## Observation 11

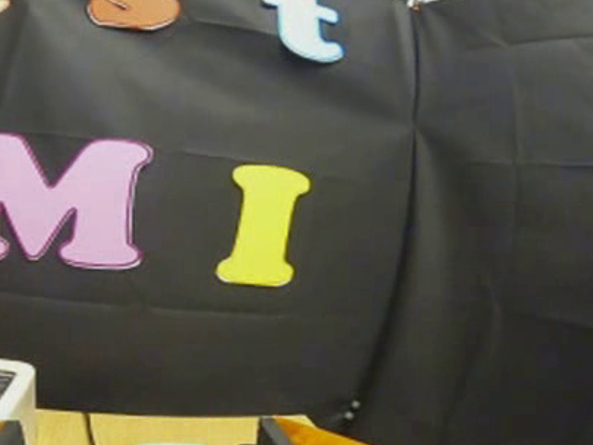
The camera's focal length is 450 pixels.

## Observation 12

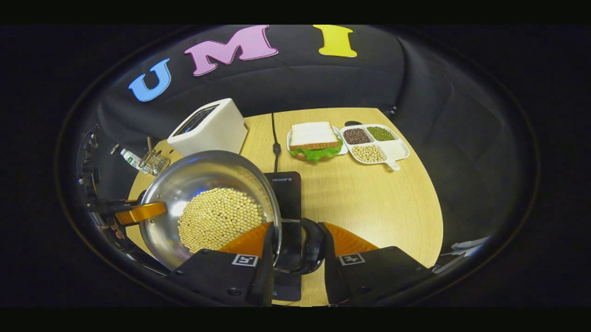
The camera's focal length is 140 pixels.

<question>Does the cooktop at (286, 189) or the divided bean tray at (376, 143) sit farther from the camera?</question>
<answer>The divided bean tray</answer>
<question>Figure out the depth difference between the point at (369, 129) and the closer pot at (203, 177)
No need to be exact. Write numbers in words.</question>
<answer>Ten centimetres</answer>
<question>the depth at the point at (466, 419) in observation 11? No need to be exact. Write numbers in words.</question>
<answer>Eighty-two centimetres</answer>
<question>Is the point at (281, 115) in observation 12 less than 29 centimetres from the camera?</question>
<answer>Nope</answer>
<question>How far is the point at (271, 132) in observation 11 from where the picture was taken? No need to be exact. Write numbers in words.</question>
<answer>Eighty-five centimetres</answer>
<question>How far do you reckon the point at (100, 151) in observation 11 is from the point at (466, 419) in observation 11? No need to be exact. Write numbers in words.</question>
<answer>Ninety-six centimetres</answer>
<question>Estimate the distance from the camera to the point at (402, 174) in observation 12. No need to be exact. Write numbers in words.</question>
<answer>Twenty-three centimetres</answer>
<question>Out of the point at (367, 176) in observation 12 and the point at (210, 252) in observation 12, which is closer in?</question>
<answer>The point at (210, 252) in observation 12</answer>
